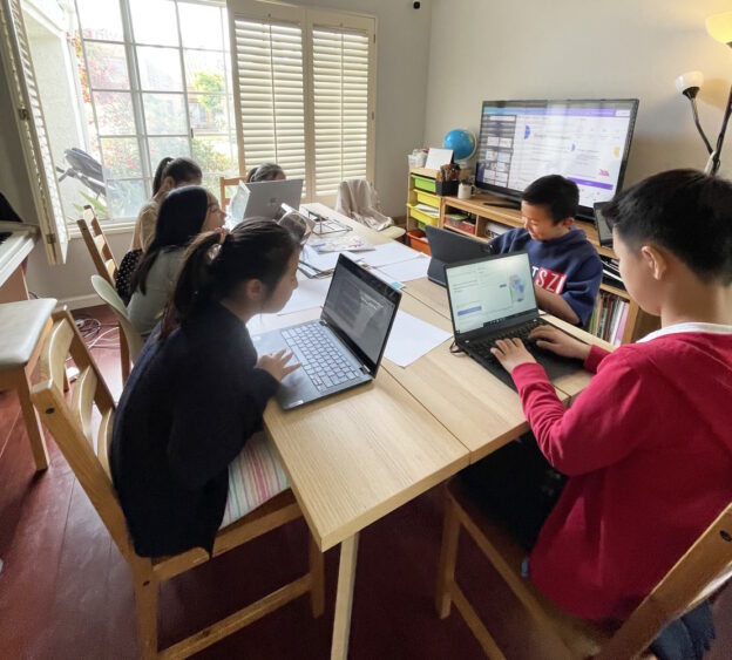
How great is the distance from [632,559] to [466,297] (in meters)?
0.64

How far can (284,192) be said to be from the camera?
2188 mm

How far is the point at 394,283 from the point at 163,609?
1.26 meters

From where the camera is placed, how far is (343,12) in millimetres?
3246

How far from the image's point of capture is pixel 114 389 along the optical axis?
7.25ft

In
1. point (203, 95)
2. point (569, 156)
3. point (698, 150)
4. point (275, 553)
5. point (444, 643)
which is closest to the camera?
point (444, 643)

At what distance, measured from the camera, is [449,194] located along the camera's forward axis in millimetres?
3434

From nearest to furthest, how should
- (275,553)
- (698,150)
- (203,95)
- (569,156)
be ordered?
(275,553)
(698,150)
(569,156)
(203,95)

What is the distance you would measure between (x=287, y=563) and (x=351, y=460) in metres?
0.83

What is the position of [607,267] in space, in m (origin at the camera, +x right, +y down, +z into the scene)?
(1.27, -0.33, 2.28)

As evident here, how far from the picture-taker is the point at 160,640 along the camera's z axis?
118cm

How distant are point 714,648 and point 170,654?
1411 mm

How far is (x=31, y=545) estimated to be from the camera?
4.68 feet

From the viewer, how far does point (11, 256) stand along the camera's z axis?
2039 millimetres

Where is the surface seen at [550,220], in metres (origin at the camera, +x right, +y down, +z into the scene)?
(0.67, -0.39, 1.56)

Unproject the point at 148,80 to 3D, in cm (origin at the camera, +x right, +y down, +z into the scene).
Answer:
(-146, -168, 290)

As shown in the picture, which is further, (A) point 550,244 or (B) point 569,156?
(B) point 569,156

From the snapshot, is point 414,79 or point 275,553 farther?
point 414,79

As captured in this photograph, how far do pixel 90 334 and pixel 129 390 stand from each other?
7.32ft

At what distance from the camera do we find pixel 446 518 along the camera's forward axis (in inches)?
45.1

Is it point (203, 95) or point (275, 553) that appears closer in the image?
point (275, 553)

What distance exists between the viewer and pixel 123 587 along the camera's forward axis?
4.29ft

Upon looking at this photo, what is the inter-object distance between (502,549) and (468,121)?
341cm
